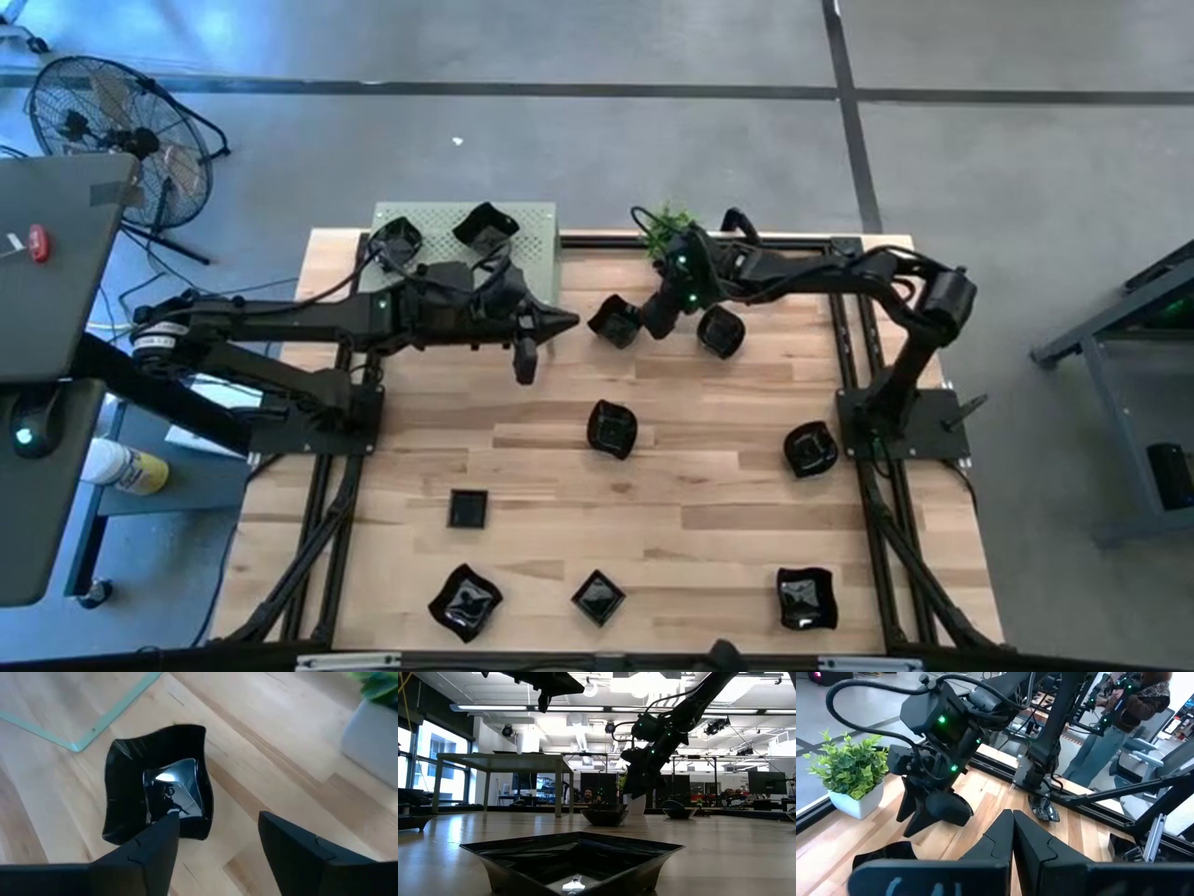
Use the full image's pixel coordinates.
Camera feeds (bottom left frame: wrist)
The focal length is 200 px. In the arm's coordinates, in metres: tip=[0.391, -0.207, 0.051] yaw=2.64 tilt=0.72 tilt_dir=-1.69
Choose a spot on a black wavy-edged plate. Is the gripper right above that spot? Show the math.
Black wavy-edged plate: pixel (158, 799)
Where the gripper would land: (238, 827)
Gap right in the image ≈ -0.059 m
Gap up in the image ≈ 0.021 m
Image right, in the arm's axes = (cos(yaw), sin(yaw)) = (cos(2.64), sin(2.64)) = (-0.877, 0.481)
Image up, in the arm's axes = (-sin(yaw), cos(yaw)) = (-0.481, -0.877)
Move = gap right × image right + gap up × image up = -0.059 × (-0.877, 0.481) + 0.021 × (-0.481, -0.877) = (0.042, -0.047) m
Target = tip + move = (0.391, -0.207) + (0.042, -0.047) = (0.433, -0.254) m
Length of the move = √(0.042² + (-0.047)²) = 0.063 m
Lined up (within 0.02 m)? 0.063 ≥ 0.02, so no
